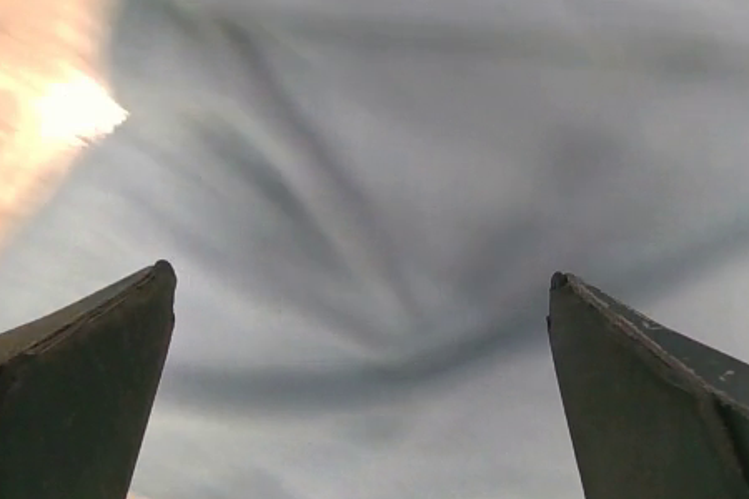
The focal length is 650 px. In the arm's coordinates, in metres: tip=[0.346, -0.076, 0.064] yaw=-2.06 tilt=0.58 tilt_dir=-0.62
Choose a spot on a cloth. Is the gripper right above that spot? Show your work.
Cloth: at (445, 54)
Where the gripper would land: (353, 212)
Gap right in the image ≈ 0.027 m
Gap up in the image ≈ 0.048 m
Image right, in the arm's axes = (cos(yaw), sin(yaw)) = (cos(-2.06), sin(-2.06)) = (-0.470, -0.883)
Image up, in the arm's axes = (-sin(yaw), cos(yaw)) = (0.883, -0.470)
Move = gap right × image right + gap up × image up = 0.027 × (-0.470, -0.883) + 0.048 × (0.883, -0.470) = (0.030, -0.046) m
New position = tip + move = (0.346, -0.076) + (0.030, -0.046) = (0.376, -0.122) m
Length of the move = √(0.030² + (-0.046)²) = 0.055 m
Lined up (within 0.02 m)? 0.055 ≥ 0.02, so no
